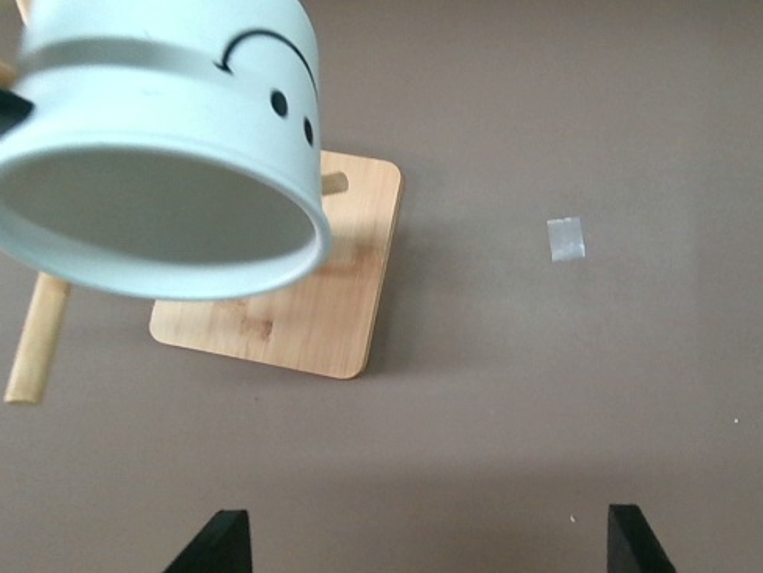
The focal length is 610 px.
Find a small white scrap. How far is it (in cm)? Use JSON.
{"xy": [565, 230], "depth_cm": 44.0}
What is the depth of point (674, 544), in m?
0.410
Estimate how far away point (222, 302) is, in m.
0.434
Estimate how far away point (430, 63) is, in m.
0.461
